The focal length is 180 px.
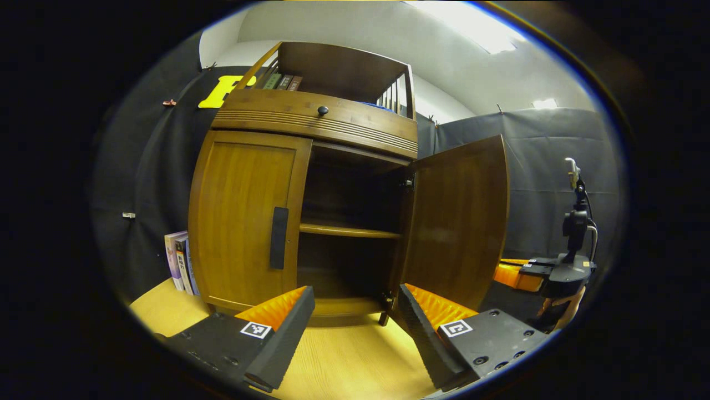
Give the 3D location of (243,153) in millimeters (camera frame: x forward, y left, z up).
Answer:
(342, 253, 130)

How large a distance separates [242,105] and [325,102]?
0.747ft

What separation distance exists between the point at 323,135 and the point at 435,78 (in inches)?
91.59

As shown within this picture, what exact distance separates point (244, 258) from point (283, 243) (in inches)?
4.69

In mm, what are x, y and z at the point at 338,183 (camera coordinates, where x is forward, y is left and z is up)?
(798, 62, 99)

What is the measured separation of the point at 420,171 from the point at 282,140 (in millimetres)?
356

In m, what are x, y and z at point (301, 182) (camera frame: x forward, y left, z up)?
(0.385, 0.114, 0.052)

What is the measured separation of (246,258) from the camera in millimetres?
348

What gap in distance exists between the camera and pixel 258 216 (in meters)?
0.358

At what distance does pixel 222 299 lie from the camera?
318 mm

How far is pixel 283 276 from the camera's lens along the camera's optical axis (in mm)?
374

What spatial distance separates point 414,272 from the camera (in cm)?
40.8

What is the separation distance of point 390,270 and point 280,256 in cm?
33.4

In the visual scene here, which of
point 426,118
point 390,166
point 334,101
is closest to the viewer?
point 334,101

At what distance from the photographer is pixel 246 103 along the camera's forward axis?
1.103 feet

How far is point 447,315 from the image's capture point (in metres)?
0.077

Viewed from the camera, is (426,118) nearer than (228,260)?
No

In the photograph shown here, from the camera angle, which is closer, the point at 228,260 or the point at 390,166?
the point at 228,260

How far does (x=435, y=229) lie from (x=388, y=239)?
217 millimetres

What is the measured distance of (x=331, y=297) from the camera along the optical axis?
54.2 cm

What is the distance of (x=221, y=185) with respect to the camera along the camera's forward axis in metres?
0.327

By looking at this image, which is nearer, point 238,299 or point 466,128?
point 238,299

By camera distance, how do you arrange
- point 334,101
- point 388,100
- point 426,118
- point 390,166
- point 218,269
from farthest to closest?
point 426,118, point 388,100, point 390,166, point 334,101, point 218,269
